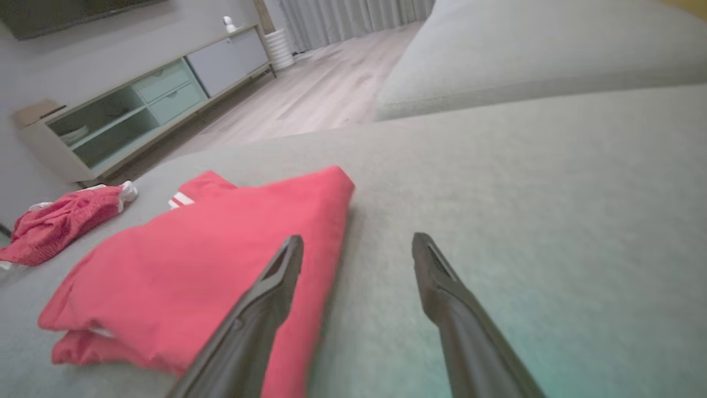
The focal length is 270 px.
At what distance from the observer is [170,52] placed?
2.139 m

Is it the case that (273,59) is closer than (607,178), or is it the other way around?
(607,178)

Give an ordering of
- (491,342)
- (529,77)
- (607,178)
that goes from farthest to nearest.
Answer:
(529,77)
(607,178)
(491,342)

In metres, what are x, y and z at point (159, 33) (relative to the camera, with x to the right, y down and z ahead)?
(-1.521, -1.473, 2.052)

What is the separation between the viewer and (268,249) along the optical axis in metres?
0.153

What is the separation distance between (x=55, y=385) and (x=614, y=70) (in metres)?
0.671

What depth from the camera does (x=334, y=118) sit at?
4.719ft

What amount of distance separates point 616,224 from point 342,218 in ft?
0.480

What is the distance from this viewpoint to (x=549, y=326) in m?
0.112

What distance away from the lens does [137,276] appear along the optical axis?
6.90 inches

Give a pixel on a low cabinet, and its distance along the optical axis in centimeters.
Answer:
[149,104], 171.6 centimeters

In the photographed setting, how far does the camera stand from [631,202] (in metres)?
0.141

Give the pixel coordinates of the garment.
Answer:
(198, 265)

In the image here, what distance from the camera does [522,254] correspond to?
13.8cm

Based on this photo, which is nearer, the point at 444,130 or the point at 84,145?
the point at 444,130

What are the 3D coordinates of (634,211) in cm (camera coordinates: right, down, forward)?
(14.7, -0.5, 13.6)

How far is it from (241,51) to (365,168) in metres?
2.744

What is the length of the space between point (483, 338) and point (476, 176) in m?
0.153

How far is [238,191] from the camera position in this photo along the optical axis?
20.4 cm
